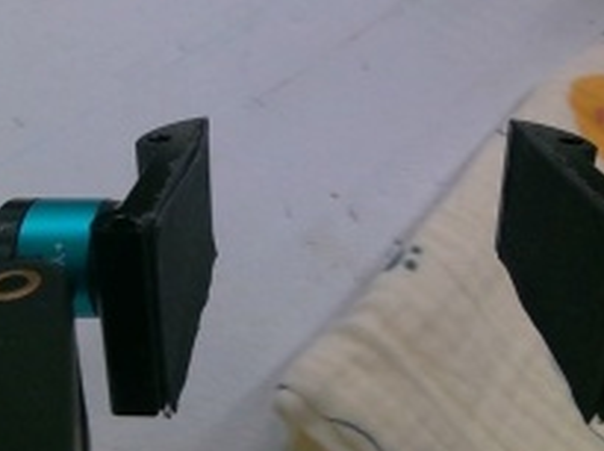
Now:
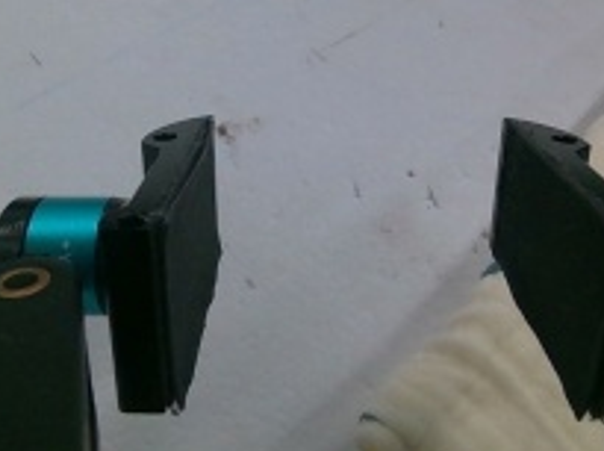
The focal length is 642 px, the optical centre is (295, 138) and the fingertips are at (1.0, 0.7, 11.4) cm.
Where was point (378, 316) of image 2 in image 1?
[305, 313]
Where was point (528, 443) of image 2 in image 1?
[409, 400]
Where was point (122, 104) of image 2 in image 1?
[91, 155]
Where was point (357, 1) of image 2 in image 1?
[292, 52]
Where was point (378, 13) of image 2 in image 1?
[310, 61]
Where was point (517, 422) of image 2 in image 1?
[399, 385]
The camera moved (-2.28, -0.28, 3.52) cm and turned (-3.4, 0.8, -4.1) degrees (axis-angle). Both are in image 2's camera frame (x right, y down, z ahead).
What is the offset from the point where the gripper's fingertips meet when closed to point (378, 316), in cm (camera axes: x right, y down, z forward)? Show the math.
Match in image 1: (305, 313)
Lens distortion: small
Corrected for the turn = (305, 313) rotated by (3.4, -0.8, 4.1) degrees = (285, 273)
Parallax in x = 285 - 378 = -93 px
Pixels from centre = 285 - 295 = -10 px
Depth = (focal length * move right - pixels from centre * move ahead) / parallax = (642 * (-2.28) - (-10) * 3.52) / (-93) = (-1463.76 - (-35.2)) / (-93) = -1428.56 / (-93) = 15.4 cm
Right of the camera = (x - centre x) * depth / focal length = (378 - 295) * 15.4 / 642 = 2.0 cm
Down from the camera = (y - centre y) * depth / focal length = (316 - 138) * 15.4 / 642 = 4.3 cm
Offset = (right, down, depth) - fingertips = (2.0, 4.3, 15.4) - (1.0, 0.7, 11.4) = (1.0, 3.6, 4.0) cm
Between the fingers? no
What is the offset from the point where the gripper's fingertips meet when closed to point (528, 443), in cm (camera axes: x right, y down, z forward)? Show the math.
Match in image 1: (409, 400)
Lens distortion: small
Corrected for the turn = (409, 400) rotated by (3.4, -0.8, 4.1) degrees = (380, 363)
Parallax in x = 380 - 528 = -148 px
Pixels from centre = 380 - 295 = 85 px
Depth = (focal length * move right - pixels from centre * move ahead) / parallax = (642 * (-2.28) - 85 * 3.52) / (-148) = (-1463.76 - 299.2) / (-148) = -1762.96 / (-148) = 11.9 cm
Right of the camera = (x - centre x) * depth / focal length = (528 - 295) * 11.9 / 642 = 4.3 cm
Down from the camera = (y - centre y) * depth / focal length = (443 - 138) * 11.9 / 642 = 5.7 cm
Offset = (right, down, depth) - fingertips = (4.3, 5.7, 11.9) - (1.0, 0.7, 11.4) = (3.3, 5.0, 0.5) cm
Between the fingers? no
